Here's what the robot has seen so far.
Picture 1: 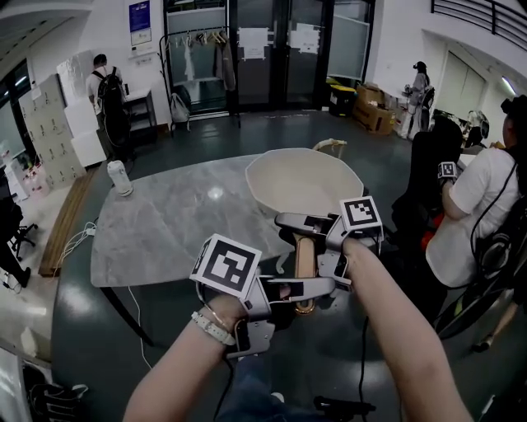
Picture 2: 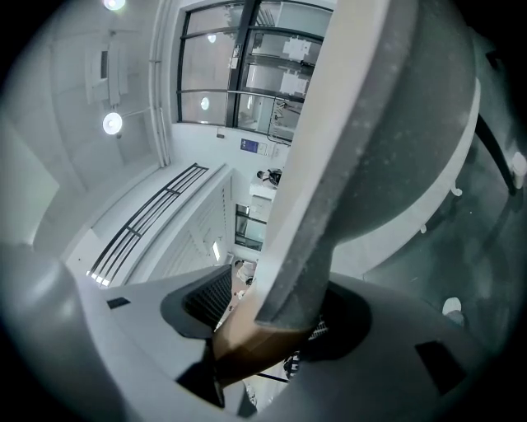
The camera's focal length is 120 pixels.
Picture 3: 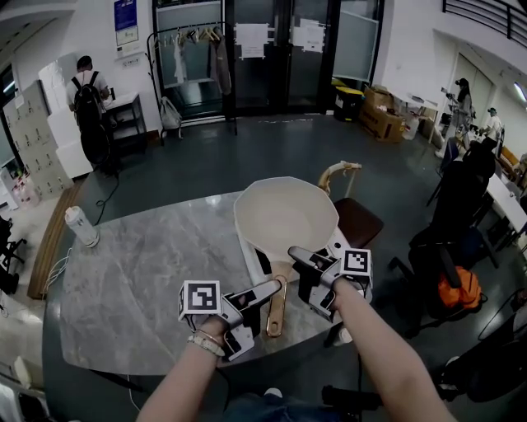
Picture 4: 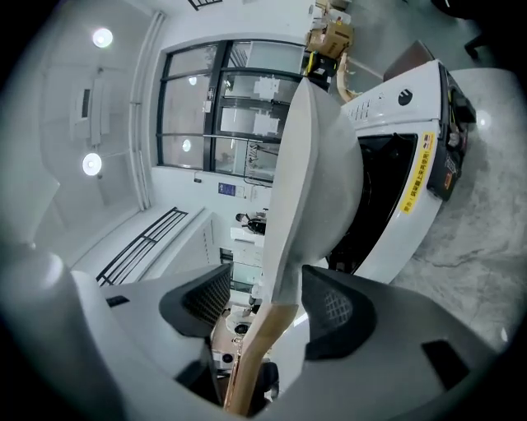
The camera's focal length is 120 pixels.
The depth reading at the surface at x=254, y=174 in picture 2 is 11 ft.
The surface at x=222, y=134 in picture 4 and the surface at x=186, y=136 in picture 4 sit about 3 ft from each other.
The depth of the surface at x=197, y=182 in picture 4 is 9 ft.
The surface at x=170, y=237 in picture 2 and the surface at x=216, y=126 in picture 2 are 9 ft apart.
